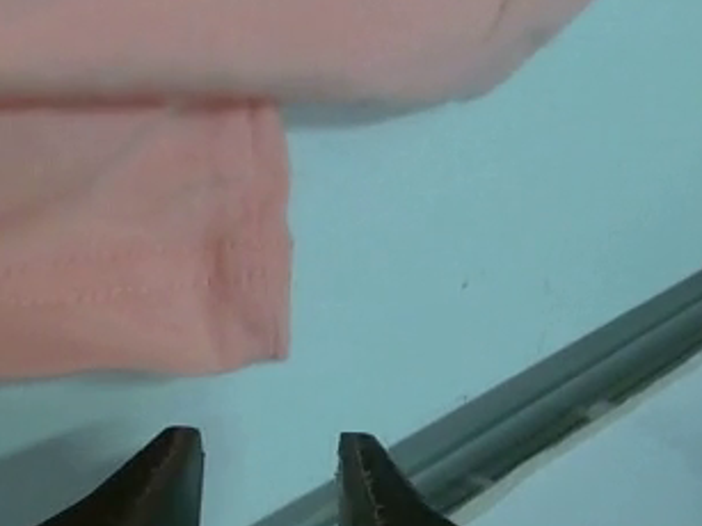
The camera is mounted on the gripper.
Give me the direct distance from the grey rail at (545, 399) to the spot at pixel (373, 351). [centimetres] roughly 8.8 cm
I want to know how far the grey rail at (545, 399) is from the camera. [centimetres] 28.4 cm from the camera.
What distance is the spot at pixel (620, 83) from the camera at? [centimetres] Around 26.8 cm.
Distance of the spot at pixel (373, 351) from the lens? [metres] The depth is 0.219 m.
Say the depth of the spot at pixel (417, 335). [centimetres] Its depth is about 23.0 cm.
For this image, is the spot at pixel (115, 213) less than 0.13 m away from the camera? No
